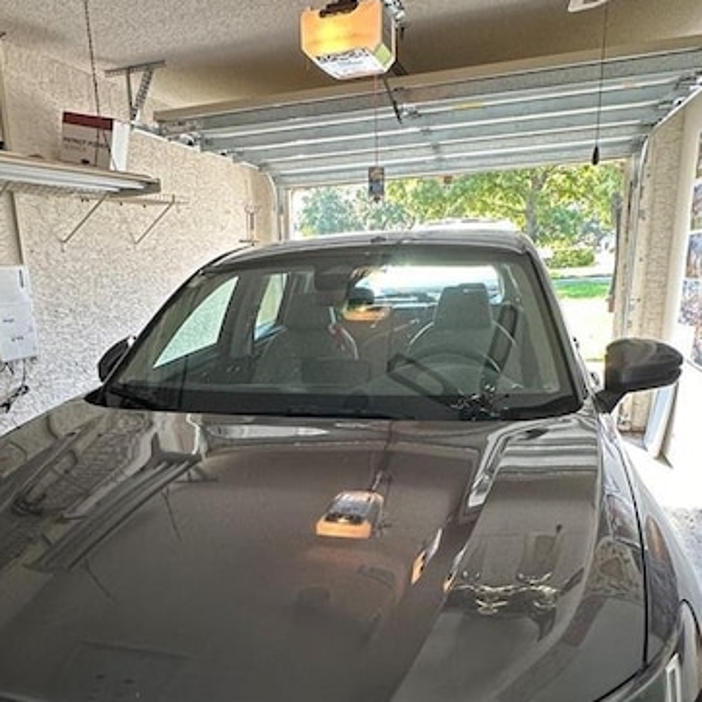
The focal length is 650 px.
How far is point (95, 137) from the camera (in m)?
2.994
